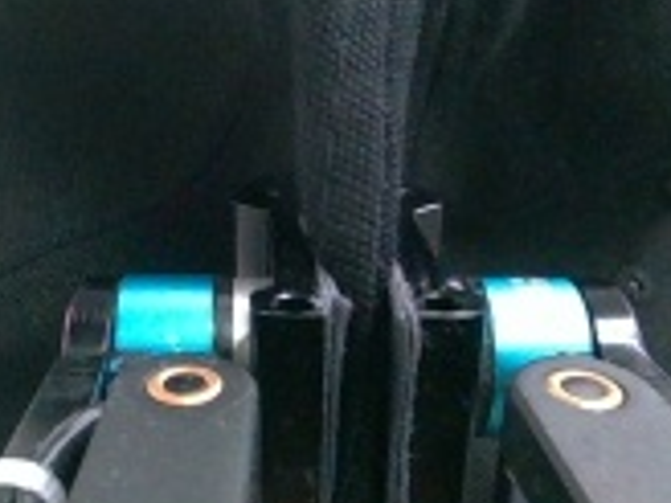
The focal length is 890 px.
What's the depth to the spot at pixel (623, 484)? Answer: 2.6 inches
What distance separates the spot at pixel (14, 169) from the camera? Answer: 5.0 inches
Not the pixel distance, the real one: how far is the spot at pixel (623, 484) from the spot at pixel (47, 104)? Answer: 3.7 inches
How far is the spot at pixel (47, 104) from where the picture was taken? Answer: 4.9 inches
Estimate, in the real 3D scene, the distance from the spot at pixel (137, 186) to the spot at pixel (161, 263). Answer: 0.5 inches
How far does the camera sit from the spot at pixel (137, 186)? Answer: 5.0 inches
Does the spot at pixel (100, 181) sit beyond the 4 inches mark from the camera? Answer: yep
